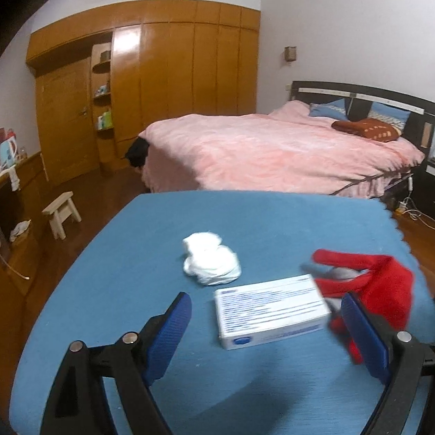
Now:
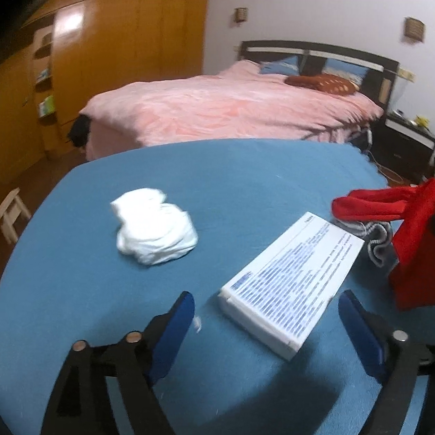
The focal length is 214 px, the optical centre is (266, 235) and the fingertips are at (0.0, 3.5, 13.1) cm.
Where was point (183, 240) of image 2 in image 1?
[231, 272]
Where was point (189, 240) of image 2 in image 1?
[235, 273]
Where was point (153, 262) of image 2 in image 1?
[208, 283]
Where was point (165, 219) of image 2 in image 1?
[220, 256]
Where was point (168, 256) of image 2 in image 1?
[219, 281]
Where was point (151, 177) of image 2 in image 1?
[209, 219]
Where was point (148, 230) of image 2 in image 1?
[208, 262]
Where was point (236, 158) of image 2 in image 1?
[275, 211]
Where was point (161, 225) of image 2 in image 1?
[217, 259]
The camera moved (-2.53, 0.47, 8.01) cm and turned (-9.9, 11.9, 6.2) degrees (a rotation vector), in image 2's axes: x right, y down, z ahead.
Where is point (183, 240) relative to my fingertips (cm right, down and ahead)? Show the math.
In image 1: (231, 272)
Lens distortion: small
With the camera's turn undone = (231, 272) rotated by (9.9, -11.9, -6.2) degrees = (187, 242)
Parallax in x = 187 - 183 = 4 px, too small to triangulate
Estimated depth ≈ 15.7 cm
Right of the camera ≈ -6.4 cm
Down from the camera ≈ 0.4 cm
From the fingertips = (right, down, depth) - fingertips = (-6.4, 0.4, 15.7) - (0.0, 3.5, 13.1) = (-6.4, -3.1, 2.6) cm
Between the fingers? no
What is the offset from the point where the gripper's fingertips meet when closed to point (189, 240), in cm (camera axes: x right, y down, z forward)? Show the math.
In image 1: (235, 273)
Lens distortion: small
With the camera's turn undone = (235, 273) rotated by (9.9, -11.9, -6.2) degrees = (191, 242)
Parallax in x = 191 - 189 = 2 px, too small to triangulate
Estimated depth ≈ 16.3 cm
Right of the camera ≈ -6.2 cm
Down from the camera ≈ 0.4 cm
From the fingertips = (right, down, depth) - fingertips = (-6.2, 0.4, 16.3) - (0.0, 3.5, 13.1) = (-6.2, -3.1, 3.2) cm
Between the fingers? no
